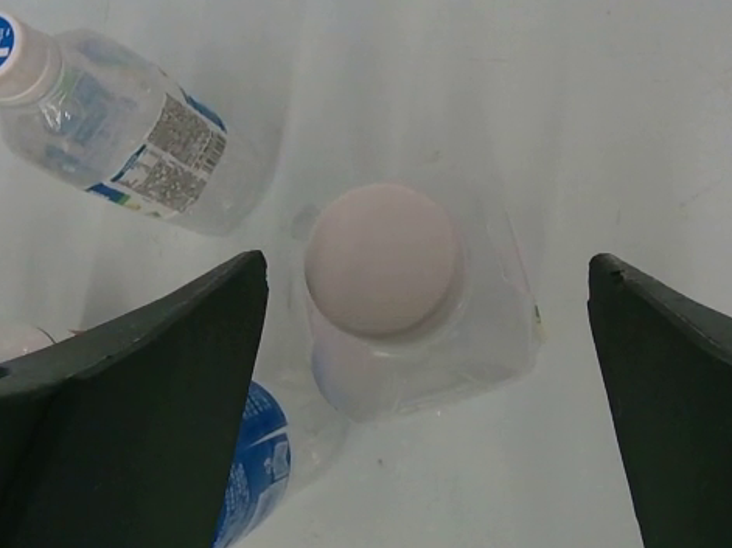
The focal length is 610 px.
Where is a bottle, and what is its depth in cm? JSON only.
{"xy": [89, 112], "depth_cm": 24.5}
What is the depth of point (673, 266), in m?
0.359
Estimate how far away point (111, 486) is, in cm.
7.9
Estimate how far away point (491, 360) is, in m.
0.192
